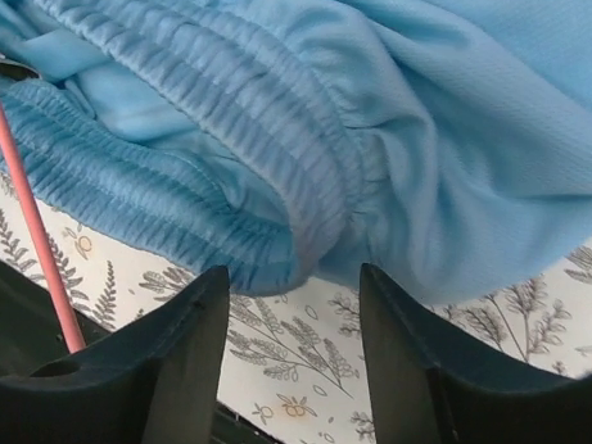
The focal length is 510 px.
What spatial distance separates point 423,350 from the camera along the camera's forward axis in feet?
0.28

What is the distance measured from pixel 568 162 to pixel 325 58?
0.236 feet

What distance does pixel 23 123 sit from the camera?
191mm

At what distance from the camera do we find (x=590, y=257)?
171 mm

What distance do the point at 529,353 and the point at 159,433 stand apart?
0.15 meters

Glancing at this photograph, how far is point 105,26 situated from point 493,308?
0.16 m

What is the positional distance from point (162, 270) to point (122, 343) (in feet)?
0.50

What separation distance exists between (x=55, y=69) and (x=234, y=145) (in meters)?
0.13

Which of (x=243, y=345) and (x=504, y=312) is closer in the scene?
(x=504, y=312)

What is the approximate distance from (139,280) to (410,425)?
18.6 centimetres

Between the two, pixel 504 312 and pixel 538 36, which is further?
pixel 504 312

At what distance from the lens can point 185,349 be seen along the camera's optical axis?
91 millimetres

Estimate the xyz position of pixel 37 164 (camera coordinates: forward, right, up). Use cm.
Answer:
(18.6, -9.6, 2.1)

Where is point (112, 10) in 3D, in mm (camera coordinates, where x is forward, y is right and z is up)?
(137, -51, 58)

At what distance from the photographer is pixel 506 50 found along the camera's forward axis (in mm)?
130

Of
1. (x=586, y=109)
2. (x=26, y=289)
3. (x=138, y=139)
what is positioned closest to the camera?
(x=586, y=109)

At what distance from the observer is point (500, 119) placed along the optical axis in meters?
0.13

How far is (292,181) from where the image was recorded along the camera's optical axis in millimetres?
135

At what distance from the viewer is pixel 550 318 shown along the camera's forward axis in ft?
0.59

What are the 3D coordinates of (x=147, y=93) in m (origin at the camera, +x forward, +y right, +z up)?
(0.209, -0.062, 0.054)

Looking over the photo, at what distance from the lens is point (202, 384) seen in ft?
0.35

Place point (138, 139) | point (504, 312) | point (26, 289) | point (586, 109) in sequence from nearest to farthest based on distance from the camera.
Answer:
point (586, 109), point (504, 312), point (138, 139), point (26, 289)

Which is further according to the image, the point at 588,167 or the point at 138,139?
the point at 138,139
